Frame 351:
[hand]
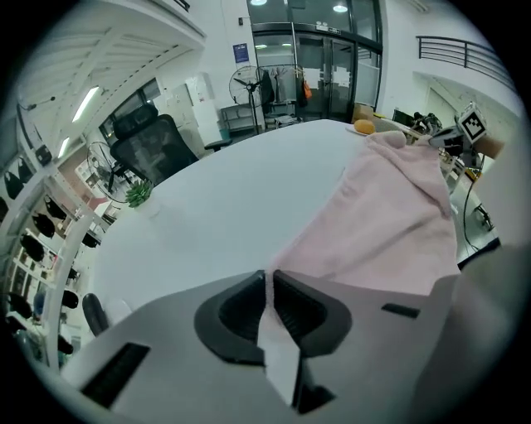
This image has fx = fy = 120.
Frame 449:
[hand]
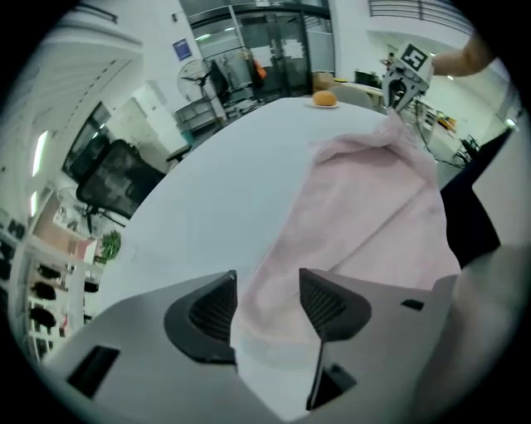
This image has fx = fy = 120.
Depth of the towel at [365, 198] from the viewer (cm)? 17.2 centimetres.
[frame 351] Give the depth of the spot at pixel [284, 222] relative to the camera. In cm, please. 18.9 centimetres.
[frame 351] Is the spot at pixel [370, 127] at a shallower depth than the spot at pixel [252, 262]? No.
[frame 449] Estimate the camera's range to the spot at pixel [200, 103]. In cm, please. 200.5 centimetres.
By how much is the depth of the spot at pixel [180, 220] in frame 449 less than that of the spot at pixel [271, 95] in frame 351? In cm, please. 203.1 centimetres.
